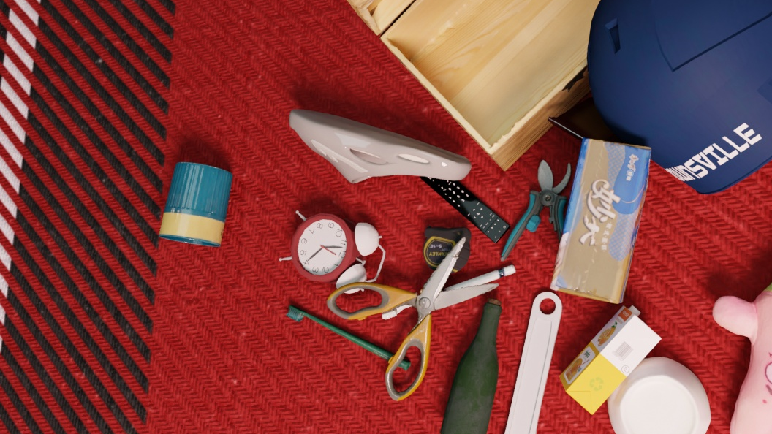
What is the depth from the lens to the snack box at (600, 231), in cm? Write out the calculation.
Edges: (619, 143), (586, 297)
Physical size parallel to the image plane ≈ 17.3 cm
Apparent size = √((619 - 586)² + (297 - 143)²) = 157 px
Focal length ≈ 670 px
Distance from the camera = focal length · physical size / apparent size = 670 · 17.3 / 157 = 73.8 cm
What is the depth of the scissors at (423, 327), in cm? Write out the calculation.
Edges: (347, 319), (463, 238)
Physical size parallel to the image plane ≈ 17.8 cm
Apparent size = √((463 - 347)² + (319 - 238)²) = 141 px
Distance from the camera = focal length · physical size / apparent size = 670 · 17.8 / 141 = 84.6 cm
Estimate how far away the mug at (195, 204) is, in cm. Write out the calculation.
Edges: (204, 164), (189, 243)
Physical size parallel to the image plane ≈ 11.4 cm
Apparent size = √((204 - 189)² + (243 - 164)²) = 80 px
Distance from the camera = focal length · physical size / apparent size = 670 · 11.4 / 80 = 95.5 cm
